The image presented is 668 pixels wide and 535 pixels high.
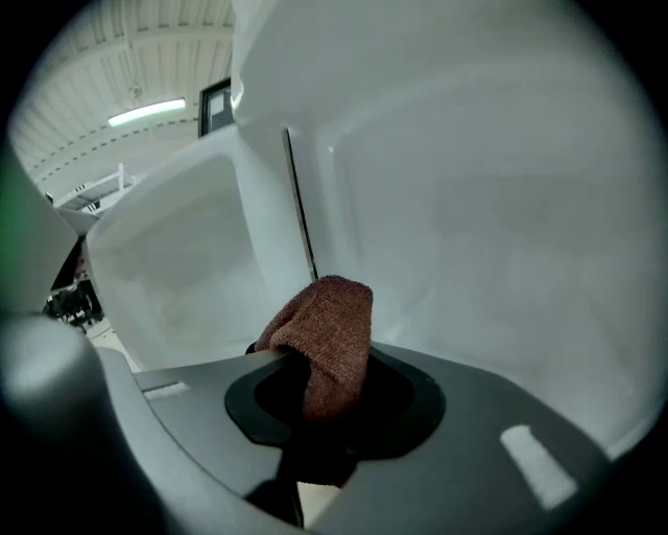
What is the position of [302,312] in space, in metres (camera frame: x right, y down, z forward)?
(-0.020, 0.029, 0.089)

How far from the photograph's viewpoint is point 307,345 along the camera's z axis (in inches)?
3.06

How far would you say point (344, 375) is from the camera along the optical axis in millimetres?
72

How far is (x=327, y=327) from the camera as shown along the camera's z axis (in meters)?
0.084

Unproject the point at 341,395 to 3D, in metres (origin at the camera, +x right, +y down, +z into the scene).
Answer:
(0.003, 0.071, 0.070)

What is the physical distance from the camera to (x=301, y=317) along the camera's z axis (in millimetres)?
87

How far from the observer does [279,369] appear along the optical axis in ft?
0.209

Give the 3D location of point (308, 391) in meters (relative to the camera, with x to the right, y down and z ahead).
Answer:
(-0.016, 0.073, 0.075)

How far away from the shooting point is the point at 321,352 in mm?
76

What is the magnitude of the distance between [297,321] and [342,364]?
34 millimetres

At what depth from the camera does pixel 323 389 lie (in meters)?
0.072

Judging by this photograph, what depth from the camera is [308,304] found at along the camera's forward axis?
9.1 centimetres

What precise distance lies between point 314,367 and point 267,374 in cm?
2.6

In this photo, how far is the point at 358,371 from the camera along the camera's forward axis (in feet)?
0.246

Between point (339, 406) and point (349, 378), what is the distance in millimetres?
20
